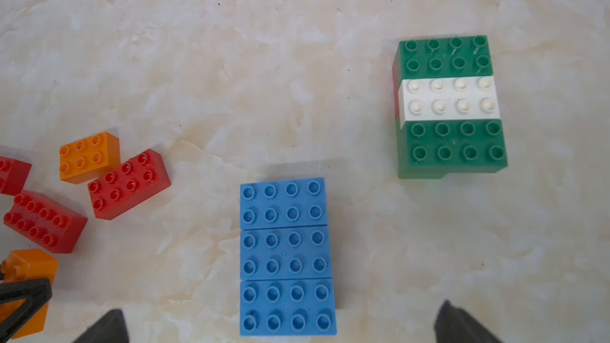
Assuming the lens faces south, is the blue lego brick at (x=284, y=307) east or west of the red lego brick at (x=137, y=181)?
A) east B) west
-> B
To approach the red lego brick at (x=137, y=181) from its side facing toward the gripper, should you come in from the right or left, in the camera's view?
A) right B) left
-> A
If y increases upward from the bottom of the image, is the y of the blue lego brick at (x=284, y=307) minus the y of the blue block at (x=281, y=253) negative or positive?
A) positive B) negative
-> B
